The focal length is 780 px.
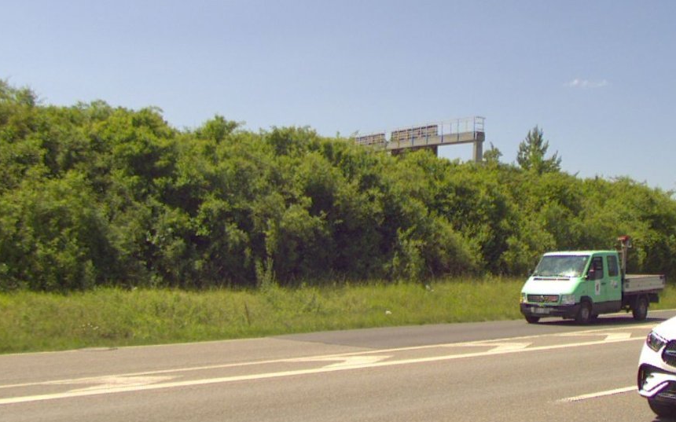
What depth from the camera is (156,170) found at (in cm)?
2552

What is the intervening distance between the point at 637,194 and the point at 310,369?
3935 centimetres

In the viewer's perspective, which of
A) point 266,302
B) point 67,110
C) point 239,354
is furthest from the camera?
point 67,110

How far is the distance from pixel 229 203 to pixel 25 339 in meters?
11.0

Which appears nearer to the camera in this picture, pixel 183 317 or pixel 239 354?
pixel 239 354

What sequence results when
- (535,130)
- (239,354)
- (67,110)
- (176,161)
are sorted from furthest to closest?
(535,130) → (67,110) → (176,161) → (239,354)

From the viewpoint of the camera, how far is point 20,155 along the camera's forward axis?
76.6ft

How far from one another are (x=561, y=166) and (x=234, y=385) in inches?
1517

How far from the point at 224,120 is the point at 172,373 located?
2039 centimetres

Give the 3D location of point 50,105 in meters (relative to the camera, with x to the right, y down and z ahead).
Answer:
(-9.13, -3.19, 25.08)

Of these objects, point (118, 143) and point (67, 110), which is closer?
point (118, 143)

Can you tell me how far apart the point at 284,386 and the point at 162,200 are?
16.3m

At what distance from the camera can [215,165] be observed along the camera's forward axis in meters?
25.4

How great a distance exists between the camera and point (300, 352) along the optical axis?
13709 mm

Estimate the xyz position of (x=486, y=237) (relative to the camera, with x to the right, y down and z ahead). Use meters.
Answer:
(6.49, 1.15, 34.01)

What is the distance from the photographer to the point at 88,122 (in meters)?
27.8

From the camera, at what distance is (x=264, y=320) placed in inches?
812

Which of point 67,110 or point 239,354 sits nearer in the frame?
point 239,354

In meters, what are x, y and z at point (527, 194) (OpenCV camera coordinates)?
(10.06, -0.81, 41.50)

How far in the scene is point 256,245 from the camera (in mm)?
26051

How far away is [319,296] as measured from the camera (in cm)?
2379

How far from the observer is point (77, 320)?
17812 millimetres

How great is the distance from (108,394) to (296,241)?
1842 cm
